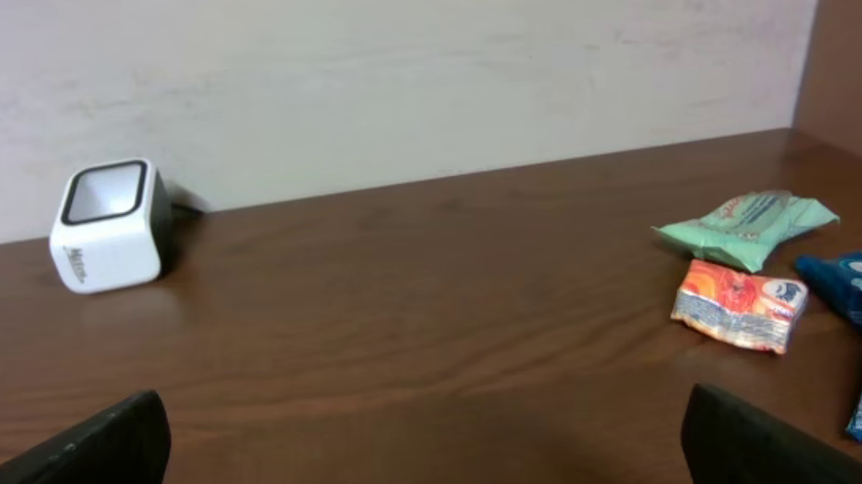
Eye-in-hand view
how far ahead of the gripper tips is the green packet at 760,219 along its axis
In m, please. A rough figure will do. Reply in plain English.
Looking down the gripper's axis, the fingertips are behind the green packet at 760,219 by 0.31 m.

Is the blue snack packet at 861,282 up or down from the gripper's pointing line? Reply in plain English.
To aim directly at the blue snack packet at 861,282, the end effector must shift, in its own frame, down.

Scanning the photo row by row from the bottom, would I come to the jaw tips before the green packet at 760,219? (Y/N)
Y.

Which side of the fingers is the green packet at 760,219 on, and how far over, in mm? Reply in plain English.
The left-right offset of the green packet at 760,219 with respect to the end effector is 271 mm right.

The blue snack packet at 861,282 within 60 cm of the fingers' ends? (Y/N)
Y

